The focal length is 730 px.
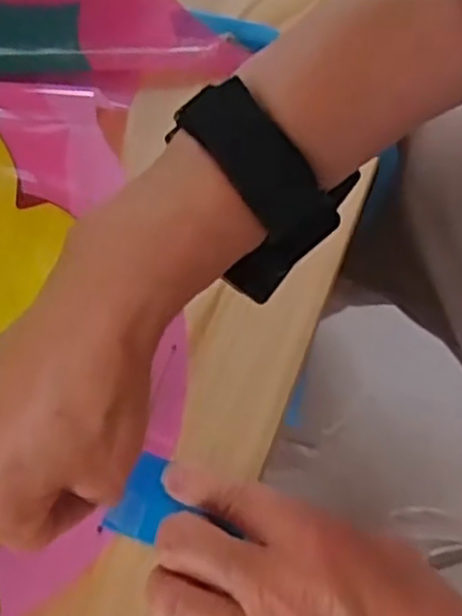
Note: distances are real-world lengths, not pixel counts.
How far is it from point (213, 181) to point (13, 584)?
22.2 cm

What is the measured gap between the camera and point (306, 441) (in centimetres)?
91.2

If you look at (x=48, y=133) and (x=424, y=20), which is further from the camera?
(x=48, y=133)

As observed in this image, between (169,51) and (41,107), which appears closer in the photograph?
(41,107)

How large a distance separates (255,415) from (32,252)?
0.511 feet

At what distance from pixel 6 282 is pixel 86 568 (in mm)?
157

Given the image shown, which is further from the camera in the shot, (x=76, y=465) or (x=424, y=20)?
(x=76, y=465)

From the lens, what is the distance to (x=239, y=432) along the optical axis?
380 millimetres

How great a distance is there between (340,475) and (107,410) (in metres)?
0.683

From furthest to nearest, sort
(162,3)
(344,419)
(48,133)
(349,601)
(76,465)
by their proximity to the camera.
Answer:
(344,419), (162,3), (48,133), (349,601), (76,465)

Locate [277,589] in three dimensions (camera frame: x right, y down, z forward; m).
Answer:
(0.017, 0.107, 0.298)

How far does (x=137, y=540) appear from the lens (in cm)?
35.9

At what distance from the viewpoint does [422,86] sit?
243 mm

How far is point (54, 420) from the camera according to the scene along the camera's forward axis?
25.1 centimetres

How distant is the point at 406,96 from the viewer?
0.244 meters

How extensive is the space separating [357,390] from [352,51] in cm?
75.0

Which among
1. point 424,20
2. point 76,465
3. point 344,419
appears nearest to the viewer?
point 424,20

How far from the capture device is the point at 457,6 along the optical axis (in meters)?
0.229

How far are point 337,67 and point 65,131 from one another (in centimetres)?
21.4

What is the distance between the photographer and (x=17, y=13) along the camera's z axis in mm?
469

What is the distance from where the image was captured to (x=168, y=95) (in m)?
0.467

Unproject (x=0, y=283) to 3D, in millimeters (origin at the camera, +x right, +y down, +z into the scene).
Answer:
(-131, -13, 408)

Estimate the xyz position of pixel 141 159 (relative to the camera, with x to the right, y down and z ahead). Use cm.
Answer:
(-5.8, -9.6, 46.7)
